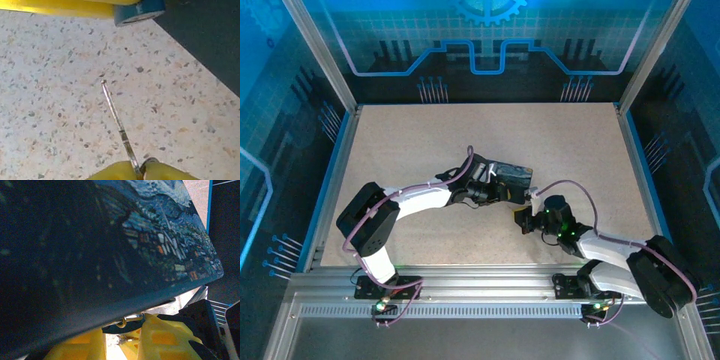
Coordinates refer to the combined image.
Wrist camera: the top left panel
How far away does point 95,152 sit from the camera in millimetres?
182

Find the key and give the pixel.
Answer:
(121,124)

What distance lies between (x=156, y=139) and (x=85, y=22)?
9.2 cm

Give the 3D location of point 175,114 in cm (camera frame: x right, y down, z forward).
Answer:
(2.6, 1.1, 16.8)

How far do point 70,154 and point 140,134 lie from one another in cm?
4.0

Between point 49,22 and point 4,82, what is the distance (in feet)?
0.158

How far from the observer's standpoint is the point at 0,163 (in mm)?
211

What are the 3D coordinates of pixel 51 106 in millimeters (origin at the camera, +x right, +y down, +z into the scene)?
(-39, 9, 209)

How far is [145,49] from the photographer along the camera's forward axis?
190mm

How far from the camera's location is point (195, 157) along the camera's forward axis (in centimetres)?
15.6

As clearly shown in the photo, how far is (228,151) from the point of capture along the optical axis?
15.0 centimetres

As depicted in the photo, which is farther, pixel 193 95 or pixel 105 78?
pixel 105 78

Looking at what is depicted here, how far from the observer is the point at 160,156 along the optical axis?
164mm

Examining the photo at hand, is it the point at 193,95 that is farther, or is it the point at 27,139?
the point at 27,139

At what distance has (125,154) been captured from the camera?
0.173 m

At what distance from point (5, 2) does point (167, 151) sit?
9.7cm

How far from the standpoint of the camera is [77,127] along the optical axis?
194mm
